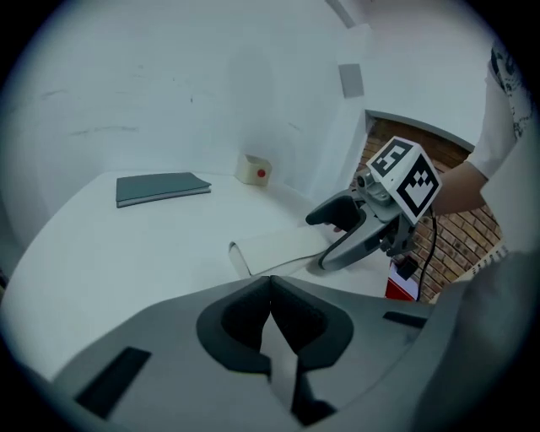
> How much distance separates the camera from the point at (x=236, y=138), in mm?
467 millimetres
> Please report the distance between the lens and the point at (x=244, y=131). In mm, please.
468 millimetres
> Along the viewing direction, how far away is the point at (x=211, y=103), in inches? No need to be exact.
14 inches
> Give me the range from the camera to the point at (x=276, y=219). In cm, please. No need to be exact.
30 centimetres
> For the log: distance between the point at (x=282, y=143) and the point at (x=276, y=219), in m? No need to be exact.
0.49 metres
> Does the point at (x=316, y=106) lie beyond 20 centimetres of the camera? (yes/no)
yes
